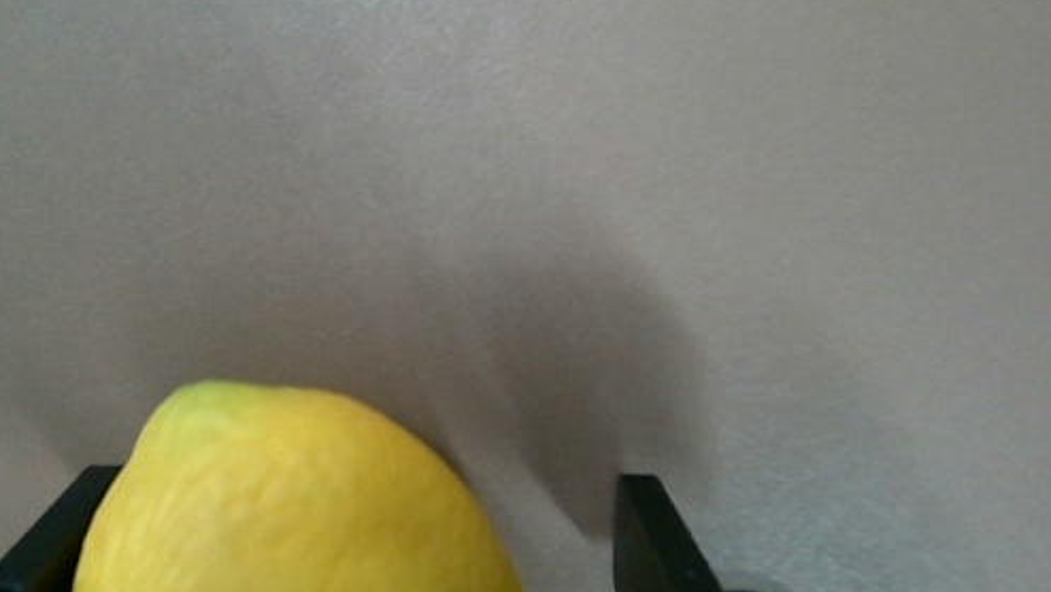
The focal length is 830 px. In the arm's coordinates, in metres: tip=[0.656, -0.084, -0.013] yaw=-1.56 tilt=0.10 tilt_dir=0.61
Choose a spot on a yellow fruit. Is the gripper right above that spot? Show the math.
Yellow fruit: at (303, 554)
Where the gripper would land: (374, 512)
Offset right in the picture ≈ -0.003 m
Offset up in the picture ≈ 0.013 m (measured in the arm's xy plane; from this camera angle, the point appears below the landing spot)
Picture right, in the arm's axes = (cos(yaw), sin(yaw)) = (cos(-1.56), sin(-1.56)) = (0.011, -1.000)
Picture up, in the arm's axes = (-sin(yaw), cos(yaw)) = (1.000, 0.011)
Move = offset right * picture right + offset up * picture up = -0.003 * (0.011, -1.000) + 0.013 * (1.000, 0.011) = (0.013, 0.003) m
Target = tip + move = (0.656, -0.084) + (0.013, 0.003) = (0.669, -0.081) m
Distance to move = sqrt(0.013^2 + 0.003^2) = 0.013 m
Lined up (within 0.02 m)? 0.013 < 0.02, so yes
